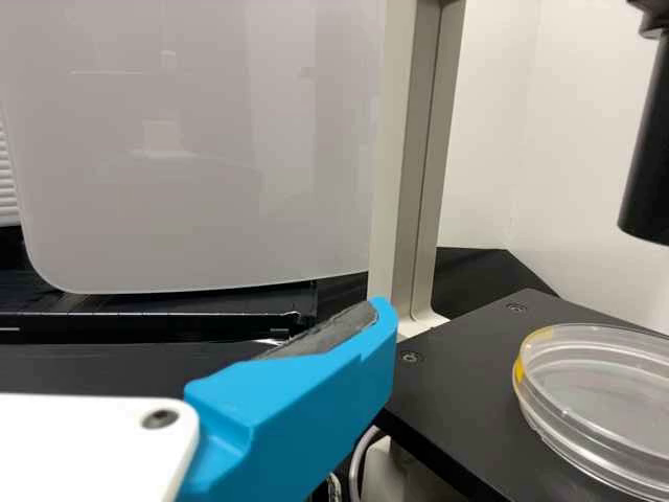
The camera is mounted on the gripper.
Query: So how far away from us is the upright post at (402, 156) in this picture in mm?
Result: The upright post at (402, 156) sits about 260mm away.
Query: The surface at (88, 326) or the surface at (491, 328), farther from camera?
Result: The surface at (88, 326) is farther.
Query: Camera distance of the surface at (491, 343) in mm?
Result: Around 237mm.
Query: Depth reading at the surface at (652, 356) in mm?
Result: Estimated at 204mm.
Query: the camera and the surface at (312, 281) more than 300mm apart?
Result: yep
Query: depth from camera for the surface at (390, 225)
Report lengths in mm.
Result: Around 276mm.
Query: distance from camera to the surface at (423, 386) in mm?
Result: Looks like 200mm.
